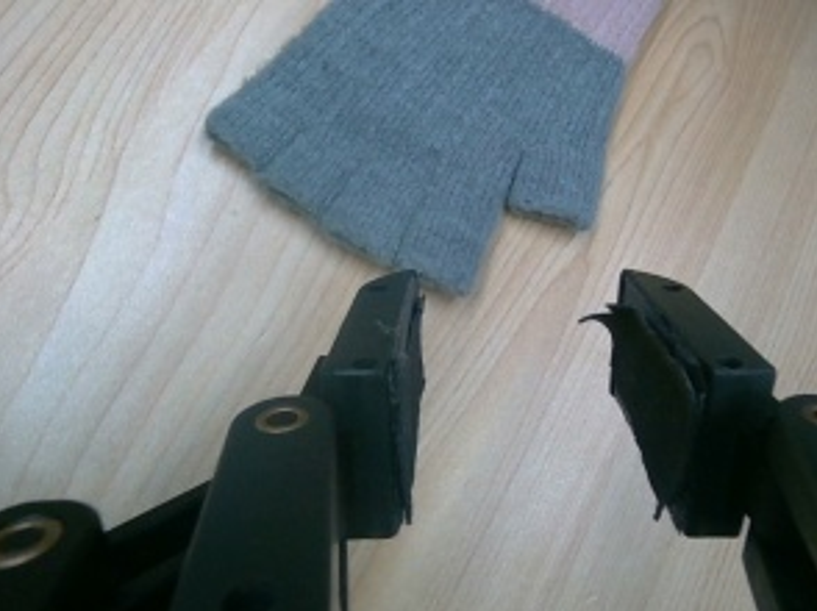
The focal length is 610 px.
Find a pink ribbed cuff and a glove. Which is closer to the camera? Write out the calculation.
Pink ribbed cuff: pixel (609, 31), depth: about 22.0 cm
Glove: pixel (423, 118), depth: about 19.2 cm
Compare the depths: 19.2 < 22.0
Closer to the camera: glove
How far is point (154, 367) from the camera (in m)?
0.164
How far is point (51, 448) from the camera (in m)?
0.154
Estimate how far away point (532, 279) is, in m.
0.193
